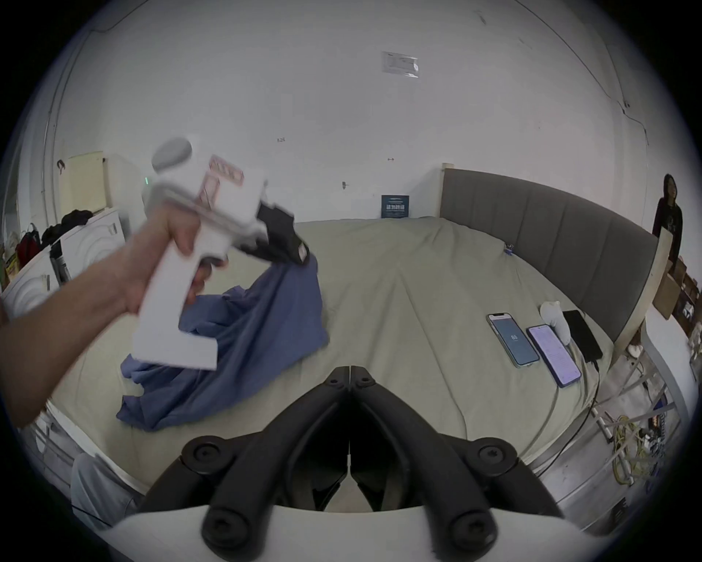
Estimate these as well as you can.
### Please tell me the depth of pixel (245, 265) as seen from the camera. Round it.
24 in

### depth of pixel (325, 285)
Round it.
20 in

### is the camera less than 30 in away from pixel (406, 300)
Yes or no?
yes

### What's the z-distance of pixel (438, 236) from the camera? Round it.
31 in

